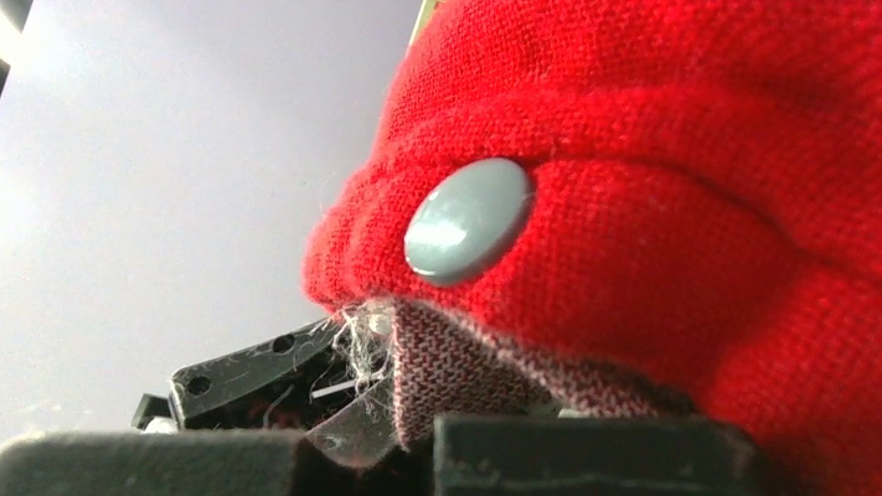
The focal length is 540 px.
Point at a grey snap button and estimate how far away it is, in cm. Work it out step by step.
Location: (490, 206)
Opposite edges: (417, 273), (522, 169)
Apparent size = sqrt((522 - 417)^2 + (273 - 169)^2) = 148 px
Actual size ≈ 2.1 cm
Distance from the camera = focal length * actual size / apparent size = 540 * 2.1 / 148 = 7.7 cm
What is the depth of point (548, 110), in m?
0.077
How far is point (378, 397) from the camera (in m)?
0.096
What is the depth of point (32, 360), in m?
0.770
